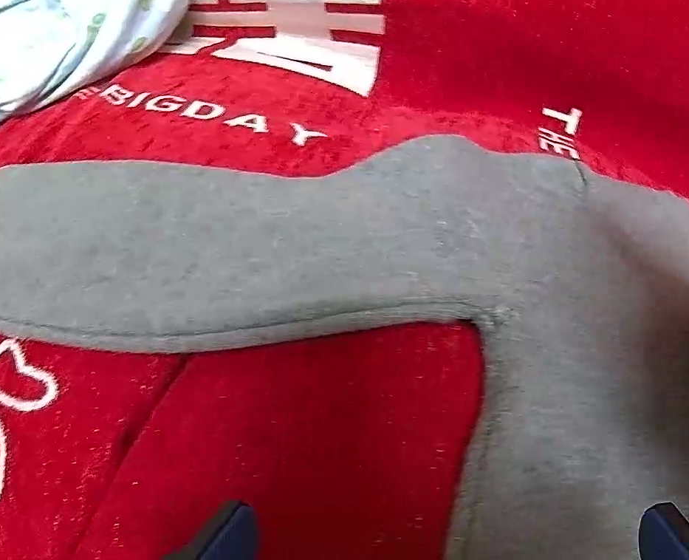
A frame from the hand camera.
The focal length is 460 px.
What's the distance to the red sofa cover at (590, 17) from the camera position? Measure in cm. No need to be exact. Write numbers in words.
twenty-nine centimetres

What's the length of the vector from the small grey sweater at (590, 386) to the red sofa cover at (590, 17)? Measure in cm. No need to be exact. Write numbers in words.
thirty-one centimetres

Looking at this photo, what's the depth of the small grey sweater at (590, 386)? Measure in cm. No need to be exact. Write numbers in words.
sixteen centimetres

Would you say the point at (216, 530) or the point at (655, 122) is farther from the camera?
the point at (655, 122)

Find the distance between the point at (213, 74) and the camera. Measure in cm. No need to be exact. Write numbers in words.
thirty-seven centimetres

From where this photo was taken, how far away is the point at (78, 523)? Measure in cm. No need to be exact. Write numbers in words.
fourteen centimetres

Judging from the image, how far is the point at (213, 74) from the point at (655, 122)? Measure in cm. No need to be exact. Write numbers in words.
thirty-nine centimetres

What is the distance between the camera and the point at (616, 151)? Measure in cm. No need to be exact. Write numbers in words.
thirty-six centimetres

